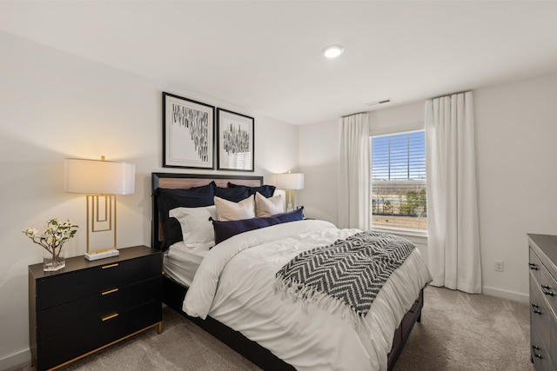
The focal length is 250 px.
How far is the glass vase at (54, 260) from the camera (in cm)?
181.5
